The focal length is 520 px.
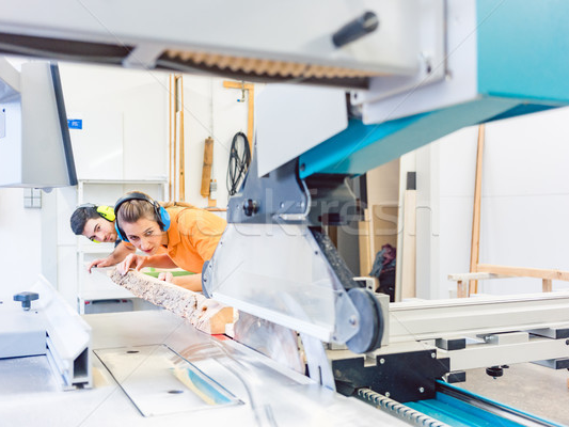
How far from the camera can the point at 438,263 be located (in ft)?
15.0

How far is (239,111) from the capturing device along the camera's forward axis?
5.35 meters

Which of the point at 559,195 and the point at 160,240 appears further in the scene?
the point at 559,195

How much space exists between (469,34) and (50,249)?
4.78 metres

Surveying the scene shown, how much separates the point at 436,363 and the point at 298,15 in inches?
36.5

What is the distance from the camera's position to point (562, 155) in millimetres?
4268

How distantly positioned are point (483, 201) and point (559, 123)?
96cm

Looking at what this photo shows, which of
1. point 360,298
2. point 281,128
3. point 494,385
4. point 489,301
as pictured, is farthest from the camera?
point 494,385

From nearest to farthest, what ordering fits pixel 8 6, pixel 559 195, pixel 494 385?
pixel 8 6
pixel 494 385
pixel 559 195

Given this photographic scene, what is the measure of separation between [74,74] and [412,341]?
14.8ft

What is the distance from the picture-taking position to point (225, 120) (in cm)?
531

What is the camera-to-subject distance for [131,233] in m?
2.47

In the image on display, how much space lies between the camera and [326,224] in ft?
3.16

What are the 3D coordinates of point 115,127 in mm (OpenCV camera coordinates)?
(-1586, -808, 4932)

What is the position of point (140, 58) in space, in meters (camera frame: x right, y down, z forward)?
(-0.16, -0.18, 0.59)

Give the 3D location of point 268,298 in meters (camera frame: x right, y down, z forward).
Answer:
(-0.03, 0.17, 1.07)

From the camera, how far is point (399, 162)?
5000 mm

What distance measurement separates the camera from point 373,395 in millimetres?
1061

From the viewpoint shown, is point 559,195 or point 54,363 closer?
point 54,363

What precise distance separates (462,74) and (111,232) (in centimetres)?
275

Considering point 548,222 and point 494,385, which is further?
point 548,222

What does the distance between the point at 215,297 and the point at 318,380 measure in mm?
363

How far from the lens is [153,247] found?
254 centimetres
